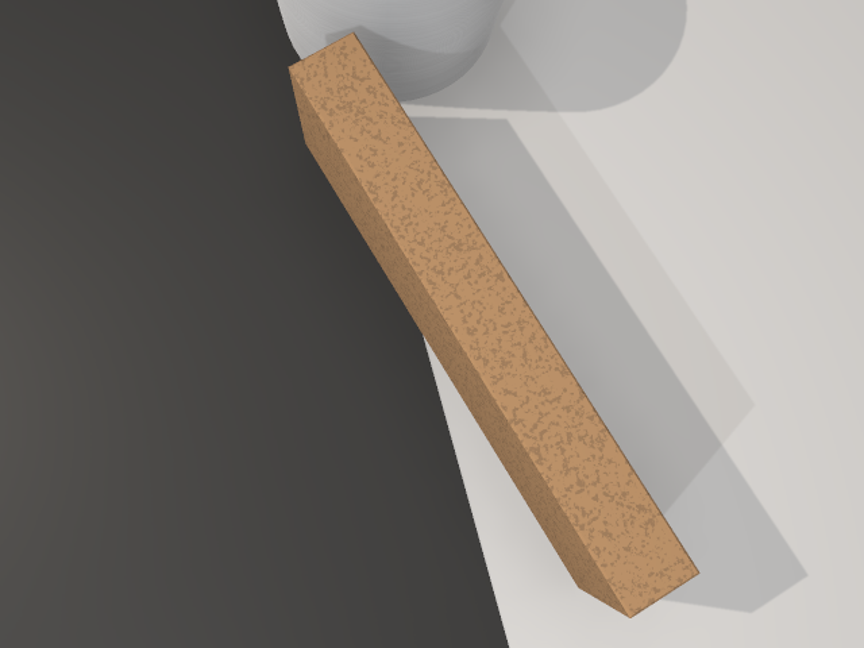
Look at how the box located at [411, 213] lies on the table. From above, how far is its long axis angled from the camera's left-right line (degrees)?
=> 59
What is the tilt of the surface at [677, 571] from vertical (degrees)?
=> 90
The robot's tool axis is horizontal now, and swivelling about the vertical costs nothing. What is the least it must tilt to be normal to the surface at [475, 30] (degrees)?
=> 2
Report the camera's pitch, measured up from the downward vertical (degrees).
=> 11
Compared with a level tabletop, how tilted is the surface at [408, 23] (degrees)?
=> 89
